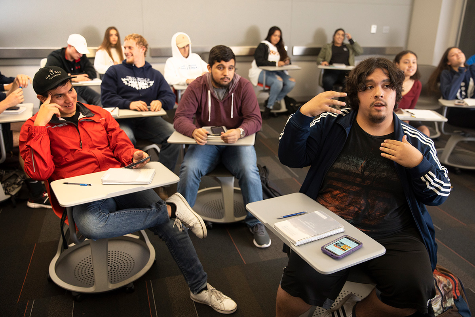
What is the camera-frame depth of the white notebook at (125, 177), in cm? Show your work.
Opposite edges: (102, 176), (153, 177)
Actual size parallel to the image plane: about 23.5 cm
Apparent size = sqrt((153 - 102)^2 + (177 - 176)^2) = 51 px
Focal length: about 340 px
Distance from the camera = focal length * actual size / apparent size = 340 * 23.5 / 51 = 156.7 cm
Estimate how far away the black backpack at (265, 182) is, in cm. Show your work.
Opposite edges: (257, 164), (274, 197)
Actual size parallel to the image plane: about 29.7 cm
Apparent size = sqrt((274 - 257)^2 + (197 - 164)^2) = 37 px
Distance from the camera = focal length * actual size / apparent size = 340 * 29.7 / 37 = 272.9 cm
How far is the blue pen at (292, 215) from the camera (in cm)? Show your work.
Opposite edges: (277, 218), (307, 211)
Actual size parallel to the image plane: about 11.5 cm
Apparent size = sqrt((307 - 277)^2 + (218 - 211)^2) = 31 px
Distance from the camera = focal length * actual size / apparent size = 340 * 11.5 / 31 = 126.1 cm
